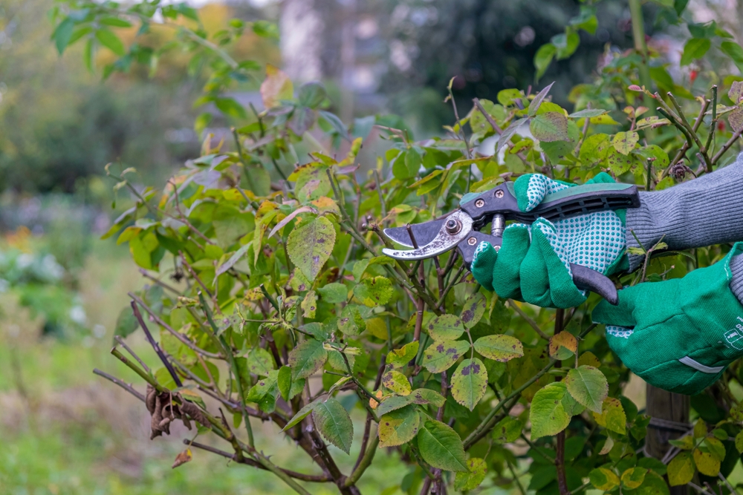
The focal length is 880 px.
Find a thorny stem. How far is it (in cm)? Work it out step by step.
Pixel: (232, 368)
Opposite edges: (200, 292), (253, 445)
Span in pixels = √((253 − 200)² + (445 − 292)²) = 162 px
Real span ≈ 14.2 cm
Distance = focal length × real span / span in pixels = 880 × 14.2 / 162 = 77.1 cm
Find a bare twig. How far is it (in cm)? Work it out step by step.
Pixel: (155, 345)
Opposite edges: (131, 303), (180, 386)
Span in pixels = √((180 − 131)² + (386 − 303)²) = 96 px
Real span ≈ 8.6 cm
Distance = focal length × real span / span in pixels = 880 × 8.6 / 96 = 78.8 cm
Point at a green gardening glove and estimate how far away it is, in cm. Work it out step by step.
Pixel: (550, 248)
Opposite edges: (478, 281), (623, 216)
Span in pixels = √((623 − 478)² + (281 − 216)²) = 159 px
Real span ≈ 12.3 cm
Distance = focal length × real span / span in pixels = 880 × 12.3 / 159 = 68.1 cm
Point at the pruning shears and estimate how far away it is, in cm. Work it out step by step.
Pixel: (507, 211)
Opposite edges: (386, 235), (638, 206)
Span in pixels = √((638 − 386)² + (235 − 206)²) = 254 px
Real span ≈ 20.6 cm
Distance = focal length × real span / span in pixels = 880 × 20.6 / 254 = 71.4 cm
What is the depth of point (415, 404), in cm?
65.9
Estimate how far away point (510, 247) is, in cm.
67.0
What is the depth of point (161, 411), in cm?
74.5
